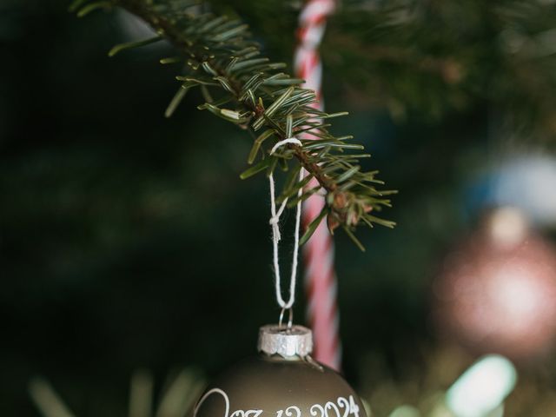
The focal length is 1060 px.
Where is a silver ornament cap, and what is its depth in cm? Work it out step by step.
Position in the image: (285, 340)
Opposite edges: (259, 339), (312, 342)
Apparent size = √((312 − 259)² + (342 − 339)²) = 53 px
Physical size ≈ 1.8 cm
Distance = focal length × physical size / apparent size = 1060 × 1.8 / 53 = 36.0 cm
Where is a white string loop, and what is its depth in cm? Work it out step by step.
Position in the image: (277, 231)
Opposite edges: (282, 141), (282, 311)
Apparent size = 311 − 141 = 170 px
Physical size ≈ 5.6 cm
Distance = focal length × physical size / apparent size = 1060 × 5.6 / 170 = 34.9 cm
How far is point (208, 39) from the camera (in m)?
0.366
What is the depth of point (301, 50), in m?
0.453
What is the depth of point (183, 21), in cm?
37.5
